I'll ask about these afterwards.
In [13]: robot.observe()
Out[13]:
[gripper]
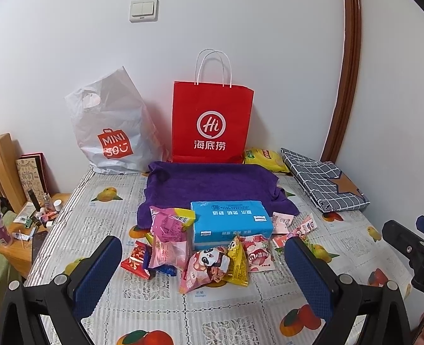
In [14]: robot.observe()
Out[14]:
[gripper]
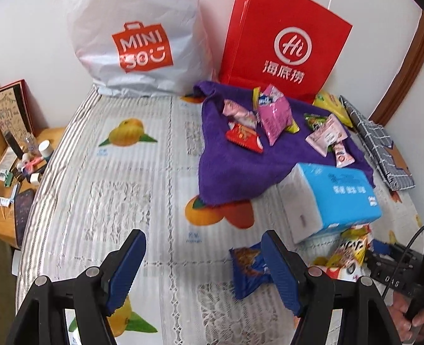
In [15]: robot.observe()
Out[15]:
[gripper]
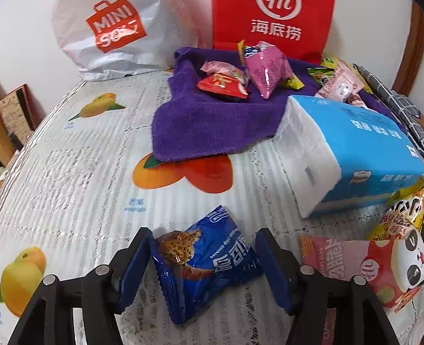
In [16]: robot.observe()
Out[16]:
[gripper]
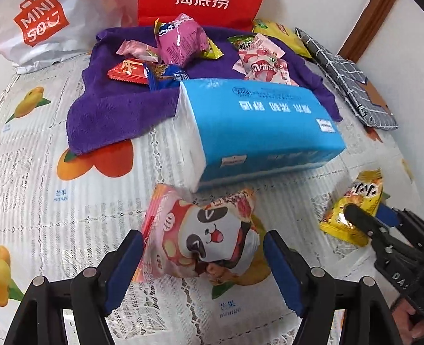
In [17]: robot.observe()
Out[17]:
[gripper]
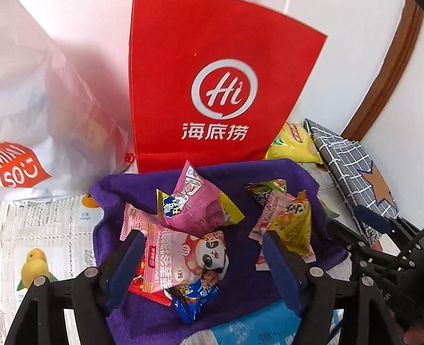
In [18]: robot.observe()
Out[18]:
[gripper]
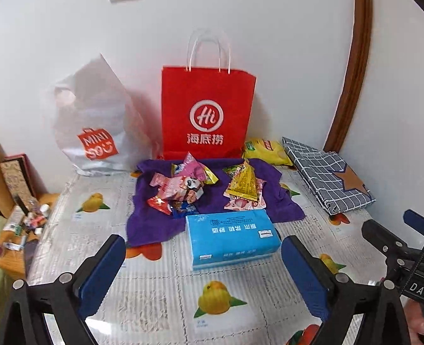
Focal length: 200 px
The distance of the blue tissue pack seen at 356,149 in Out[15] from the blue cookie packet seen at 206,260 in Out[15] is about 0.114 m.
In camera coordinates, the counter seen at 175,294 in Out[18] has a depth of 0.264 m.
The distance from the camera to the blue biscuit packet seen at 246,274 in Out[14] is 0.170 m.
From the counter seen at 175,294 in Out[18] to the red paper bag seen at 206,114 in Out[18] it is 0.408 m.
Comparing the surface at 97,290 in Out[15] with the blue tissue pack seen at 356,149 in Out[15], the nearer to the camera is the surface at 97,290 in Out[15].
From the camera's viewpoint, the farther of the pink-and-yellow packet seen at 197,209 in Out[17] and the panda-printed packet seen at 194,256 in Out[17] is the pink-and-yellow packet.
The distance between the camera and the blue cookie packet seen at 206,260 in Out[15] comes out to 0.096 m.
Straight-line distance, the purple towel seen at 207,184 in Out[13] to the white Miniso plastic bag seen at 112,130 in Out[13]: 0.310 m.
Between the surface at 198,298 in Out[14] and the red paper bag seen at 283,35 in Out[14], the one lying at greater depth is the red paper bag seen at 283,35 in Out[14].
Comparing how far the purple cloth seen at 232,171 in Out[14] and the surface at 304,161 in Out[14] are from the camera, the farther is the surface at 304,161 in Out[14].
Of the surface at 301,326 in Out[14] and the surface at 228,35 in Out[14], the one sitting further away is the surface at 228,35 in Out[14].
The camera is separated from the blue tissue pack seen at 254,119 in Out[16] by 0.141 m.
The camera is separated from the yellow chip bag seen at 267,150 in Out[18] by 0.610 m.
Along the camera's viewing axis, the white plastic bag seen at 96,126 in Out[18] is 0.384 m out.
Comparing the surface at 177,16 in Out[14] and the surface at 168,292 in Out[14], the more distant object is the surface at 177,16 in Out[14].
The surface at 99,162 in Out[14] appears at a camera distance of 0.232 m.
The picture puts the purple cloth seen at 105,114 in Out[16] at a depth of 0.155 m.
